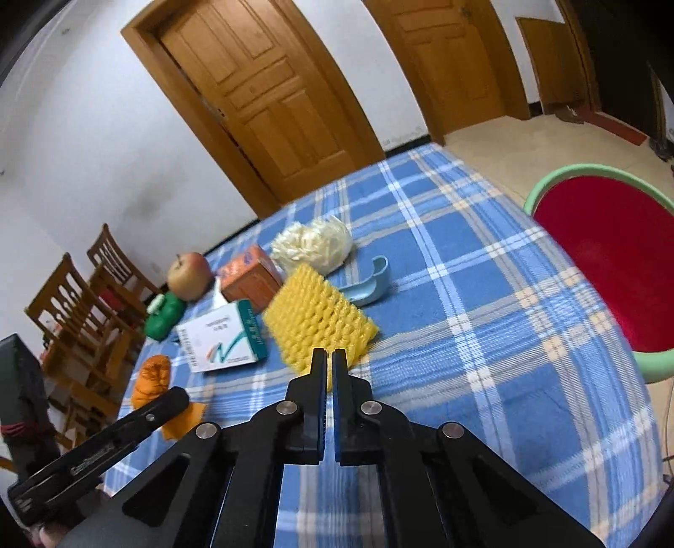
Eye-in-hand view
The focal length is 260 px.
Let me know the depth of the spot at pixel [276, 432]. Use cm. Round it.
About 7 centimeters.

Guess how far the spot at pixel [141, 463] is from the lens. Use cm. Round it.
Looks like 18 centimeters.

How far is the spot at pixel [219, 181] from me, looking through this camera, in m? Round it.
The camera is 1.54 meters from the spot at pixel [219, 181].

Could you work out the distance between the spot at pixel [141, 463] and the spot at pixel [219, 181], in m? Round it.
Somewhere around 1.73 meters.

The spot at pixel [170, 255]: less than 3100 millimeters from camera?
Yes.

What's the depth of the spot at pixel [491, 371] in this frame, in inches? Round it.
Depth: 4 inches.

